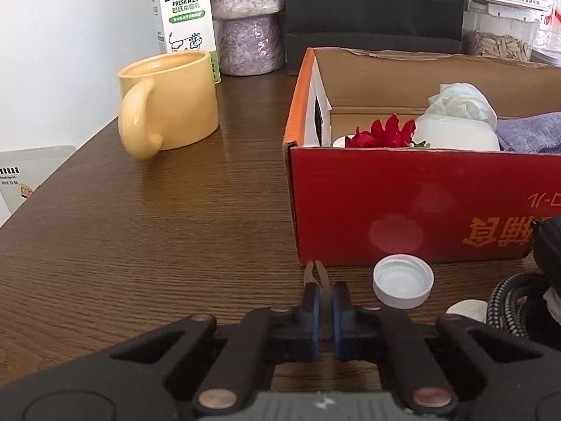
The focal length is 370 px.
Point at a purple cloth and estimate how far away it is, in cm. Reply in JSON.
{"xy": [559, 129], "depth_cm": 21.9}
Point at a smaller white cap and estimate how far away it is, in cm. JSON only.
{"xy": [403, 281], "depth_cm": 17.2}
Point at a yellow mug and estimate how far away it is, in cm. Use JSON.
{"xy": [167, 105], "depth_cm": 29.0}
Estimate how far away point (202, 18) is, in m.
0.433
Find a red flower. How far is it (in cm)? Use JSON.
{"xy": [385, 133], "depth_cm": 20.7}
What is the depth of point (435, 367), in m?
0.069
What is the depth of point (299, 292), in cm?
17.8
